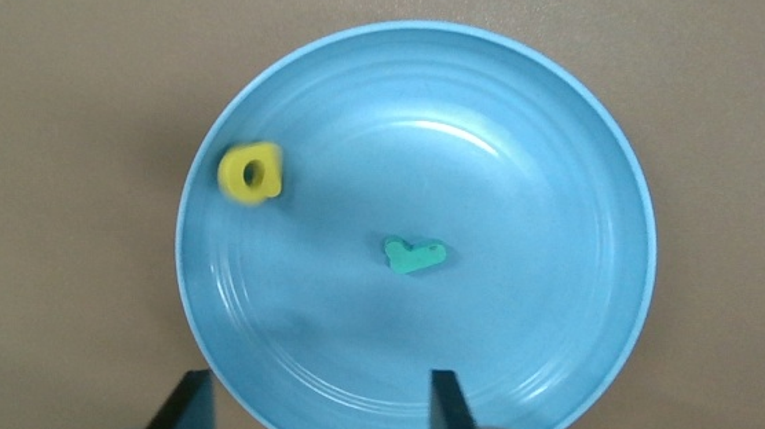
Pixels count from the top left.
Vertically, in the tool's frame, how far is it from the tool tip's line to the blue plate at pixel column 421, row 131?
82 mm up.
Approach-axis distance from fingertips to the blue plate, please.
73 mm.
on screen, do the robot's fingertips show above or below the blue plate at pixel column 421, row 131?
Below.
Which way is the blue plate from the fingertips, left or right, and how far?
39 mm to the right.
